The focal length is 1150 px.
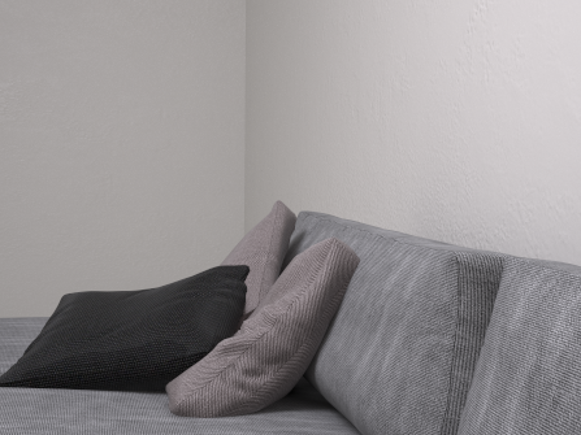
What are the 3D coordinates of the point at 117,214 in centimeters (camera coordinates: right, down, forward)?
(-87, -1, 604)

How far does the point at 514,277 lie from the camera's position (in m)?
1.34

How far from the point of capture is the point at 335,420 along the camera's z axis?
6.34 feet

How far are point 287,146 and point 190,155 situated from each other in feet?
4.63

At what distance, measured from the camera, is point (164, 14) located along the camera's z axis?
6041mm

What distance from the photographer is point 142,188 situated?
6057 mm

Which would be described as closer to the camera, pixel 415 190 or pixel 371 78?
pixel 415 190

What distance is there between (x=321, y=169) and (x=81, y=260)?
7.58 feet

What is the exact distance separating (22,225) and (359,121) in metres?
2.94

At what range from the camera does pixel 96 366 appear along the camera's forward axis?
82.4 inches

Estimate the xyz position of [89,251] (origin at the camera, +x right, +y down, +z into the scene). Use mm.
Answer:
(-1013, 171, 6026)

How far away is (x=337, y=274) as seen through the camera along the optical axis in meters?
1.95

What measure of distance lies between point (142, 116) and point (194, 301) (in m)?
3.95

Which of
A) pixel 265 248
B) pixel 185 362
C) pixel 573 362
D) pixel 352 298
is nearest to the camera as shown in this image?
pixel 573 362

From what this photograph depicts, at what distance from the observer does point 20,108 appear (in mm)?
5944

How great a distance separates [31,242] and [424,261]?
466 cm

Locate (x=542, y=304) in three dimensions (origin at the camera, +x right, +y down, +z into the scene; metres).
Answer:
(0.27, 0.09, 1.22)

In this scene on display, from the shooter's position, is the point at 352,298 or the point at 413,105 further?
the point at 413,105

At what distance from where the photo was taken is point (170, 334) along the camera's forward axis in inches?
82.3

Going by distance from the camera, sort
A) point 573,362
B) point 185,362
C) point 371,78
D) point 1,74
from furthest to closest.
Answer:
point 1,74 > point 371,78 > point 185,362 > point 573,362

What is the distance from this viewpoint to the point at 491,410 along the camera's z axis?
122 centimetres

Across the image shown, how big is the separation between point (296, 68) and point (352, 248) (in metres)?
2.56

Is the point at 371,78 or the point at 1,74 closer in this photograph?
the point at 371,78
